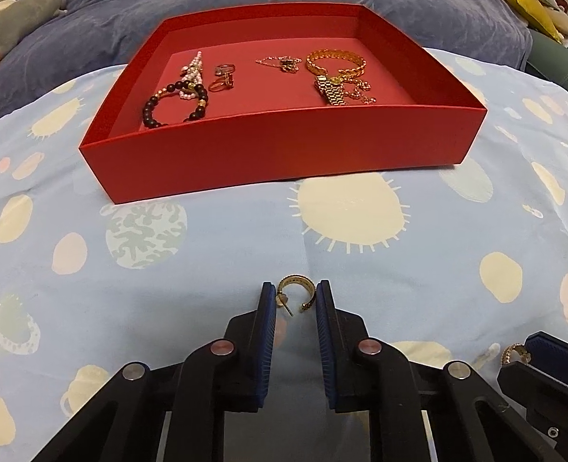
Of the spot at <162, 441> and the spot at <164, 31>, the shallower in depth is the spot at <162, 441>.
Between the spot at <233, 72> and the spot at <422, 61>, the more distant from the lens is the spot at <233, 72>.
Straight-line distance, the spot at <348, 216> to the spot at <485, 276>: 9 centimeters.
Depth comparison of the spot at <416, 198> and the spot at <485, 276>: the farther is the spot at <416, 198>.
From where the picture was taken, the spot at <348, 216> is about 16 centimeters away.
The spot at <162, 441> lies at a distance from the spot at <422, 61> of about 29 centimeters.
Between the spot at <164, 31> and the spot at <416, 198>, the distance is 31 centimeters.
